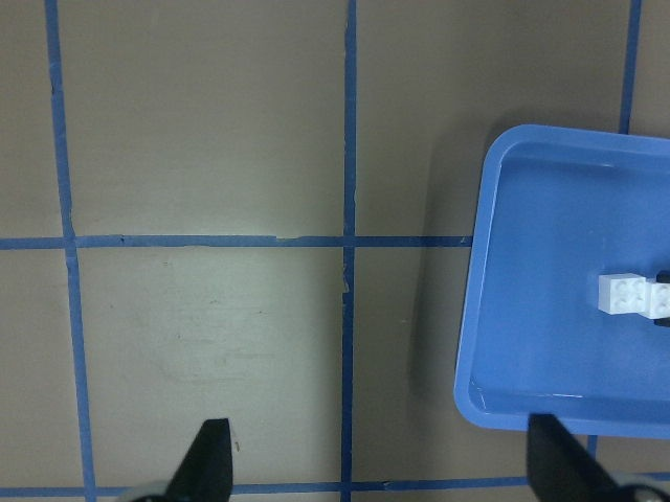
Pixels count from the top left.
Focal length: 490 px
In gripper coordinates, how is the tray at pixel (x=544, y=261) offset from the fingertips? No need to be exact.
=> 17 centimeters right, then 2 centimeters up, then 28 centimeters forward
